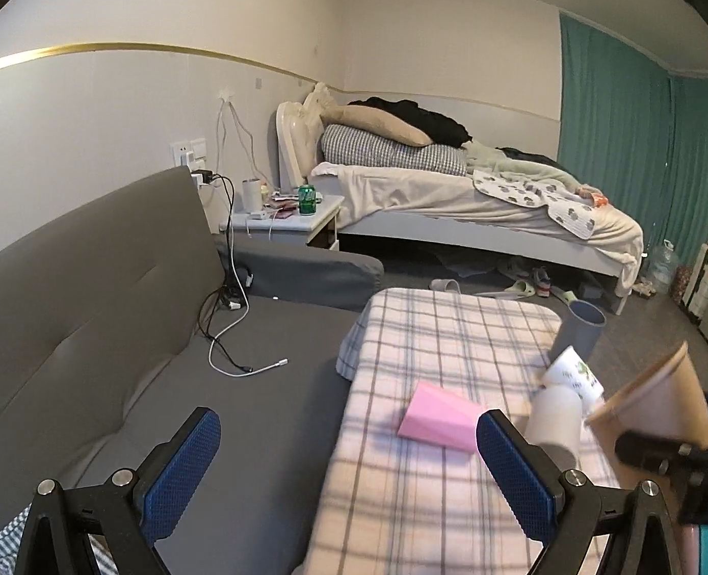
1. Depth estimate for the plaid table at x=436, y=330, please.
0.508 metres.
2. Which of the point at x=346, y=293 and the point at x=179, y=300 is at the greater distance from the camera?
The point at x=346, y=293.
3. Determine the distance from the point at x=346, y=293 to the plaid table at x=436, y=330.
0.435 metres.
